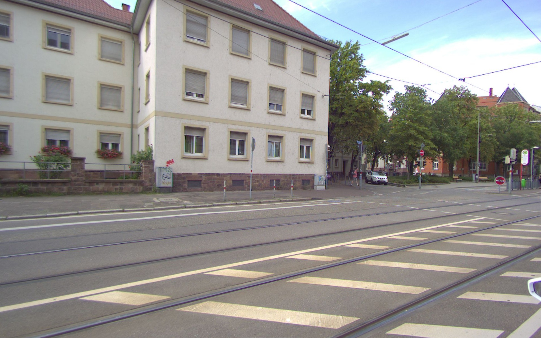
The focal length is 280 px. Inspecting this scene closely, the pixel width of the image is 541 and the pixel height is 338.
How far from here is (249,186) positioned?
1392 cm

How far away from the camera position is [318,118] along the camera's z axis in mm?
20360

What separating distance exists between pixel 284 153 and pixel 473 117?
139ft

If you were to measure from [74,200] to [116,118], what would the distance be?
9518 mm

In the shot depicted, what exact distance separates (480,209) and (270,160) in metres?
11.2

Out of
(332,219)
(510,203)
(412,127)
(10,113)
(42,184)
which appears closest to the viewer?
(332,219)

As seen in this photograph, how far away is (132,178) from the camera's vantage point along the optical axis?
44.9 feet

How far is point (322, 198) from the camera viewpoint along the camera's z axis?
1403 centimetres

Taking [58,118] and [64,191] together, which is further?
[58,118]

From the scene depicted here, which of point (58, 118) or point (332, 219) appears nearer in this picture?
point (332, 219)

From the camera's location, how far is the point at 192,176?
1529 centimetres

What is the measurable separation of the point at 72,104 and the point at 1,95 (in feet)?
10.4

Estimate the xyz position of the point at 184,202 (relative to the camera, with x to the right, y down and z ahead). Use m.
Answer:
(-3.63, 1.22, 11.40)

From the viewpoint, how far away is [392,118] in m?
37.5

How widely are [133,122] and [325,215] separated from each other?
51.4 ft

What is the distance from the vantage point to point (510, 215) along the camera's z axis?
9.49 m

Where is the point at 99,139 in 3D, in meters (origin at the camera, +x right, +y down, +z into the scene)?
(-11.30, -1.98, 18.06)

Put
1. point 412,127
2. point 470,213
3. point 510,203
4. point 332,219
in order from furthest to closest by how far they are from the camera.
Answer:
point 412,127 > point 510,203 > point 470,213 > point 332,219

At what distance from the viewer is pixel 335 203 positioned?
11675mm

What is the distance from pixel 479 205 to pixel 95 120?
21631mm

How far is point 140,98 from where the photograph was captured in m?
17.2

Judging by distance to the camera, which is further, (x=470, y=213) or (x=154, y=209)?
(x=470, y=213)

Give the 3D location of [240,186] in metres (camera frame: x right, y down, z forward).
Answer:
(-1.95, 0.91, 16.94)
